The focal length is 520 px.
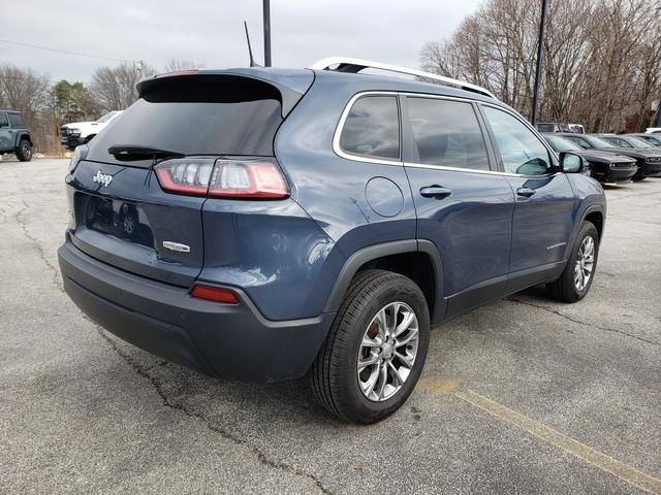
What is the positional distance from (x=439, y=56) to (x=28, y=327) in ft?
151

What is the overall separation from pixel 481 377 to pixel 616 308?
2.14 meters

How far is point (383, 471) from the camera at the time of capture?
7.52 feet

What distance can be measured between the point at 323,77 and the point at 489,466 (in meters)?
1.97

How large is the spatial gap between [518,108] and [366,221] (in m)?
41.3

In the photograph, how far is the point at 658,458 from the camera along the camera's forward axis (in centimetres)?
243

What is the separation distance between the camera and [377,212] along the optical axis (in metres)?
2.46

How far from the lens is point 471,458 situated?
94.3 inches

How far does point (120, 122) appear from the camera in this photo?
2863 millimetres

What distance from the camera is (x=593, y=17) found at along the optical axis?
3456cm

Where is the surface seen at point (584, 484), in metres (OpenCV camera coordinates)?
(1.10, 1.03, 2.24)

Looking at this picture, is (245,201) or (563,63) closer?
(245,201)

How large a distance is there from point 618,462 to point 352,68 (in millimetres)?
2378

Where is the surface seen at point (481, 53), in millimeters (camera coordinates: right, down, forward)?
(12072, -15533, 41281)

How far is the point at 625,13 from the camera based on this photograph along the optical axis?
113 ft

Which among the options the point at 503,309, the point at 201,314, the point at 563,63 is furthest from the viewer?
the point at 563,63

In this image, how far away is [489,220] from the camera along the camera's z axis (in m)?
3.21

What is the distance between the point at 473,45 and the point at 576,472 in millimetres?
44145

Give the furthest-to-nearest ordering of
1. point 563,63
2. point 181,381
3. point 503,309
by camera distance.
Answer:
point 563,63 > point 503,309 > point 181,381

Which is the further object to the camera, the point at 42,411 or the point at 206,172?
the point at 42,411

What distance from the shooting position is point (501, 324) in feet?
13.5

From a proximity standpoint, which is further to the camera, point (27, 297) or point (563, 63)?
point (563, 63)

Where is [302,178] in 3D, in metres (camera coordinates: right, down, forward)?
(-0.12, -0.29, 2.21)
